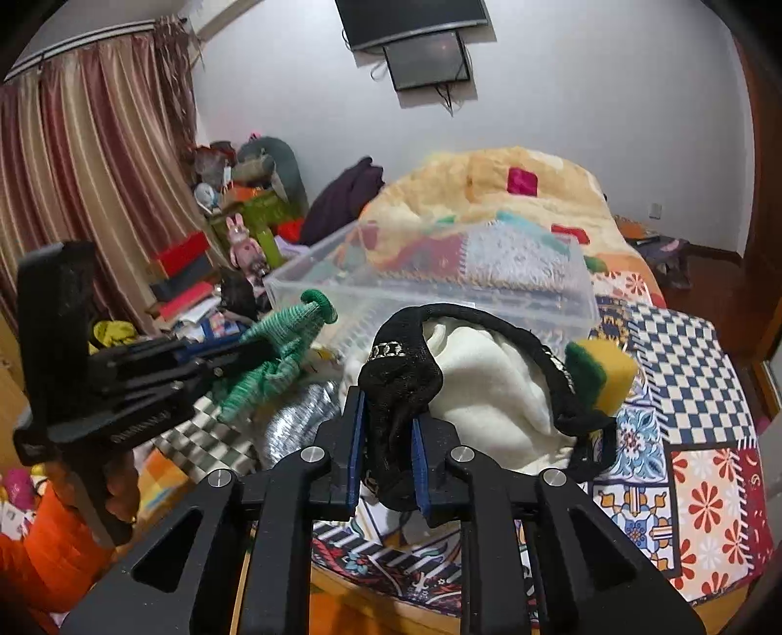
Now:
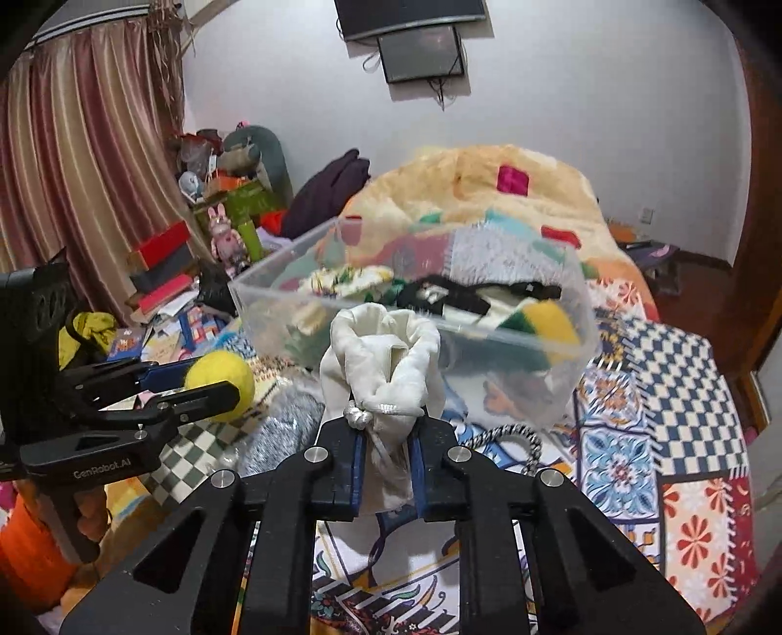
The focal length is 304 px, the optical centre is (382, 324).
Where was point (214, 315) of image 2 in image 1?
[236, 321]
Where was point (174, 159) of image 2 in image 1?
[189, 172]
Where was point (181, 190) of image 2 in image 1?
[197, 201]
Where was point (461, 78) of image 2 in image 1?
[467, 83]
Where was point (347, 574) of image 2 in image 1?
[380, 535]
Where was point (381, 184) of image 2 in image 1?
[395, 190]
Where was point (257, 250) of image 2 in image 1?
[276, 258]
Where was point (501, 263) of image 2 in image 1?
[512, 259]
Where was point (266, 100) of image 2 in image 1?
[277, 111]
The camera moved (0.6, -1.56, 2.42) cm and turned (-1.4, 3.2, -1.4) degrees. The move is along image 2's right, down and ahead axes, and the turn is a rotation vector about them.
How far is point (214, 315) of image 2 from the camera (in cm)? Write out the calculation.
Match in image 1: (236, 321)
Lens distortion: too large to triangulate
Depth by eye ≈ 76.0 cm
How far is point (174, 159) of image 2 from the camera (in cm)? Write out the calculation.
Match in image 1: (189, 172)
Lens distortion: too large to triangulate
Depth by eye ≈ 153.2 cm
